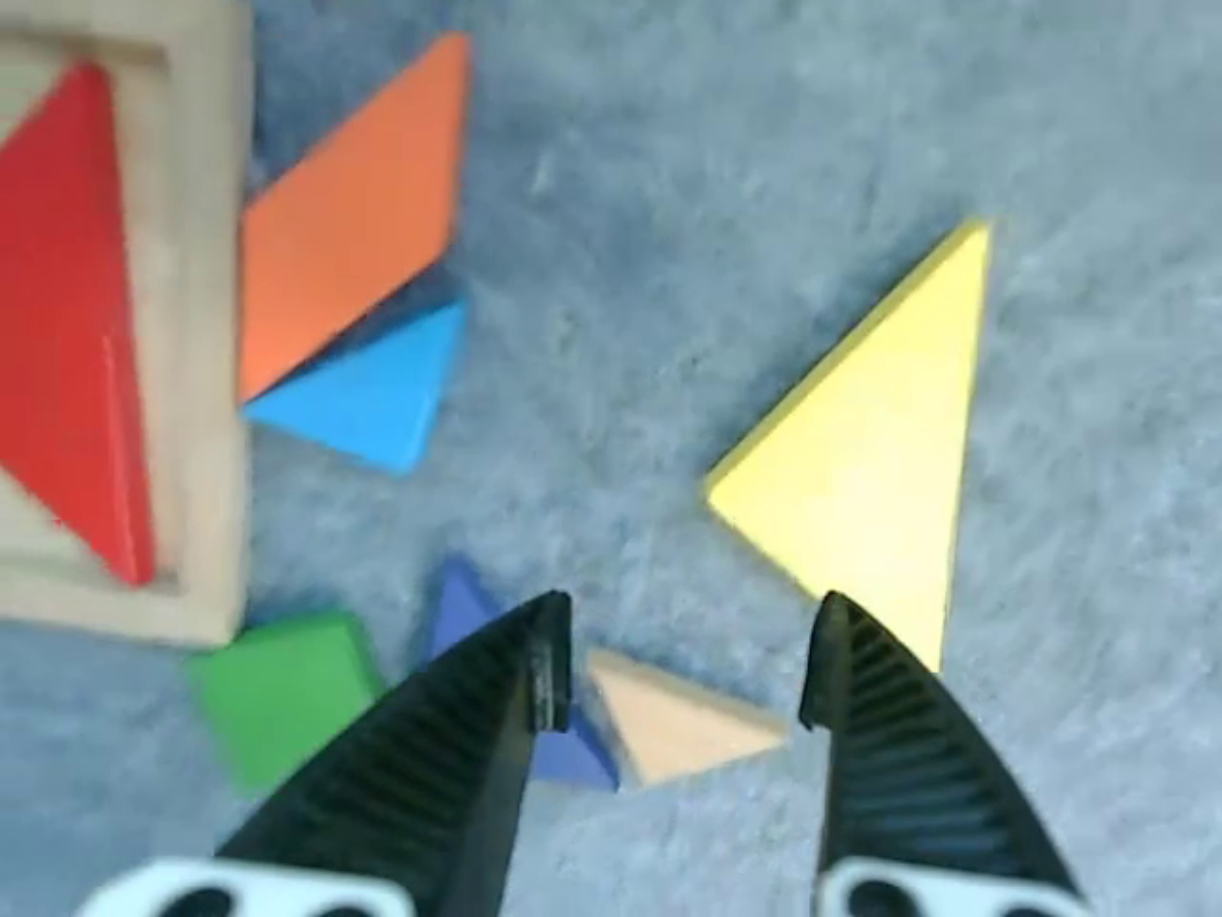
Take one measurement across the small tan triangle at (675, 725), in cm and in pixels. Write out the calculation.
Physical span ≈ 2.5 cm
Edge pixels: (653, 785), (691, 683)
Apparent span = √((691 − 653)² + (785 − 683)²) = 109 px
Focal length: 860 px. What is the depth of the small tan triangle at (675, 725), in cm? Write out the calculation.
Depth = focal length × physical span ÷ apparent span = 860 × 2.5 ÷ 109 = 19.7 cm
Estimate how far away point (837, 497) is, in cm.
16.7
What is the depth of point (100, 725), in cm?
19.5
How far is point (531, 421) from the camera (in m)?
0.170
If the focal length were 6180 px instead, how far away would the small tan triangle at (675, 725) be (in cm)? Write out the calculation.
Depth = focal length × physical span ÷ apparent span = 6180 × 2.5 ÷ 109 = 141.7 cm
